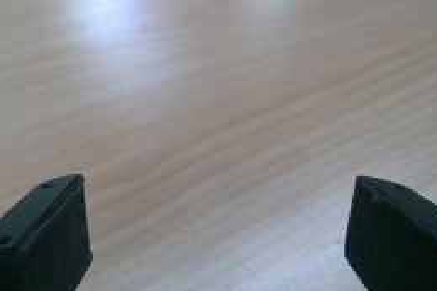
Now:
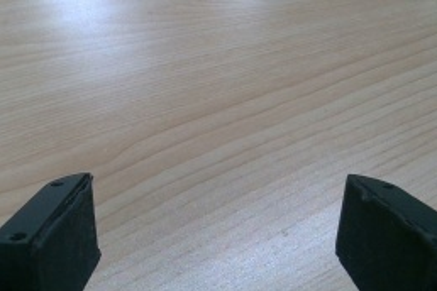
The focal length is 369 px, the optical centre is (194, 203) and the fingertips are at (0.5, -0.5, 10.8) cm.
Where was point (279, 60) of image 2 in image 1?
[320, 58]
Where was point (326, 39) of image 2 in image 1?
[368, 33]
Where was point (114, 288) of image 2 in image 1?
out of view
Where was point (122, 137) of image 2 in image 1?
[162, 147]
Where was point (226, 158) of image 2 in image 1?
[271, 163]
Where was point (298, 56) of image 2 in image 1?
[340, 53]
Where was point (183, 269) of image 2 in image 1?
[232, 283]
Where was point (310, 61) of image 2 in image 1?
[354, 57]
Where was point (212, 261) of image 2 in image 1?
[263, 273]
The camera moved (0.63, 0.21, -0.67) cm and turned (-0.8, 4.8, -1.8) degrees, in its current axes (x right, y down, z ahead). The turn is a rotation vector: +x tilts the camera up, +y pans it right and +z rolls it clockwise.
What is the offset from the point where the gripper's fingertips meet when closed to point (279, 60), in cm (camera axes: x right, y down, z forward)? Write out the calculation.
In image 1: (320, 58)
Lens distortion: small, but the shift is too small to rely on once the turn is undone
Depth by eye ≈ 22.5 cm
Right of the camera = (x - centre x) * depth / focal length = (279 - 194) * 22.5 / 369 = 5.2 cm
Down from the camera = (y - centre y) * depth / focal length = (60 - 203) * 22.5 / 369 = -8.7 cm
Offset = (right, down, depth) - fingertips = (5.2, -8.7, 22.5) - (0.5, -0.5, 10.8) = (4.7, -8.2, 11.7) cm
Between the fingers? no
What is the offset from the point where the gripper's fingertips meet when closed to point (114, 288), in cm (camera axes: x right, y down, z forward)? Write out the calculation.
In image 1: out of view, so can't triangulate
Depth by eye ≈ 14.0 cm
Right of the camera = (x - centre x) * depth / focal length = (114 - 194) * 14.0 / 369 = -3.0 cm
Down from the camera = (y - centre y) * depth / focal length = (288 - 203) * 14.0 / 369 = 3.2 cm
Offset = (right, down, depth) - fingertips = (-3.0, 3.2, 14.0) - (0.5, -0.5, 10.8) = (-3.5, 3.7, 3.2) cm
Between the fingers? no
